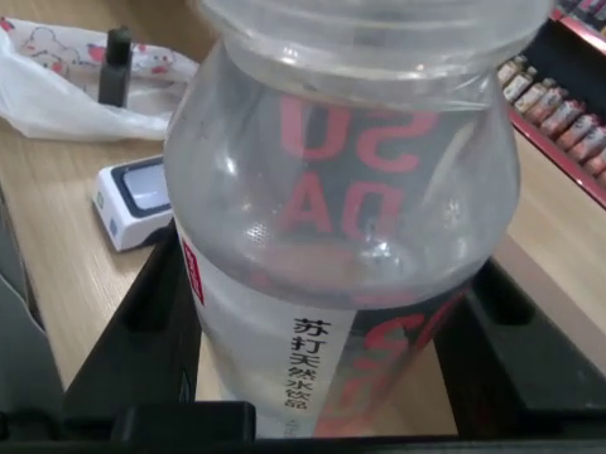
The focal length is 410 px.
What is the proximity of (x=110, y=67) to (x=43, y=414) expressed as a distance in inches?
33.08

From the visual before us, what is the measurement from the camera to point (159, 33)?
84.9 centimetres

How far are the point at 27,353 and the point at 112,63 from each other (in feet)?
2.713

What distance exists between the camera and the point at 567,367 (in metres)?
0.076

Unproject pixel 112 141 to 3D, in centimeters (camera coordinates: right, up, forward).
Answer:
(-28.3, 12.7, 59.2)

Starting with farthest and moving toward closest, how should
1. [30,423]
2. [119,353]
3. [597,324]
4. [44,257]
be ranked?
[30,423] > [44,257] > [597,324] > [119,353]

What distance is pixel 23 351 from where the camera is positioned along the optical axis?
990 mm

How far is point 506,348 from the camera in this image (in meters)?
0.079

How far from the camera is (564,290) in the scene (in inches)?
13.54

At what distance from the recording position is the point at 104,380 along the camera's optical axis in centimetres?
6.9

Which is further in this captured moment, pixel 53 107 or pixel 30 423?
pixel 30 423

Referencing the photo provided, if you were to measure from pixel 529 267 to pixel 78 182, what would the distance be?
522mm

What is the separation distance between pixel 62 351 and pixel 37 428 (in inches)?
28.44

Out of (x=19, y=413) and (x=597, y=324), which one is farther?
(x=19, y=413)

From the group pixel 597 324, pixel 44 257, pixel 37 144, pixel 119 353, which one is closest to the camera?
pixel 119 353

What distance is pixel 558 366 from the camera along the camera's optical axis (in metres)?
0.076

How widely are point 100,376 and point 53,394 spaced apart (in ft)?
3.686

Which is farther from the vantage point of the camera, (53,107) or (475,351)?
(53,107)

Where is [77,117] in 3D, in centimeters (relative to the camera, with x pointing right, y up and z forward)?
(-30.2, 14.7, 52.9)

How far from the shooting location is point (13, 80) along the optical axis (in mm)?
491

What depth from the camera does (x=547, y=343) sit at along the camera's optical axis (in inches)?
3.17

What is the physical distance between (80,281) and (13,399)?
0.732 metres

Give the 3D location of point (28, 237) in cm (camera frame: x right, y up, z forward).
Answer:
(-31.4, -1.2, 44.8)
